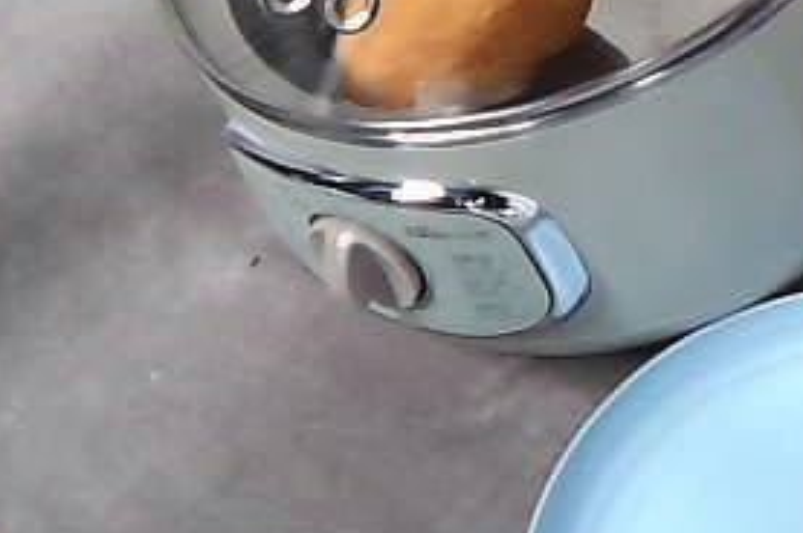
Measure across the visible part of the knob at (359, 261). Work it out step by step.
Actual span ≈ 3.9 cm
Edge pixels: (312, 225), (416, 304)
Apparent span = √((416 - 312)² + (304 - 225)²) = 131 px
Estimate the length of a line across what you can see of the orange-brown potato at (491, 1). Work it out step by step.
Actual span ≈ 6.8 cm
Edge pixels: (381, 1), (589, 1)
Apparent span = 589 - 381 = 208 px
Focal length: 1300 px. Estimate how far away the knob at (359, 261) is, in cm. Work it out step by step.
Distance from the camera = focal length × actual span / apparent span = 1300 × 3.9 / 131 = 38.7 cm
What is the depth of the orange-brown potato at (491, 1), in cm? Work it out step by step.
Distance from the camera = focal length × actual span / apparent span = 1300 × 6.8 / 208 = 42.5 cm
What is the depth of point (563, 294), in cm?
38.1
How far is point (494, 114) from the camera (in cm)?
33.7
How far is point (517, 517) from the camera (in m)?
0.431
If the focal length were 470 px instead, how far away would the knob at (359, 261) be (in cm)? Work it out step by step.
Distance from the camera = focal length × actual span / apparent span = 470 × 3.9 / 131 = 14.0 cm
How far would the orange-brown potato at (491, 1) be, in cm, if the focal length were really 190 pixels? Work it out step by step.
Distance from the camera = focal length × actual span / apparent span = 190 × 6.8 / 208 = 6.2 cm
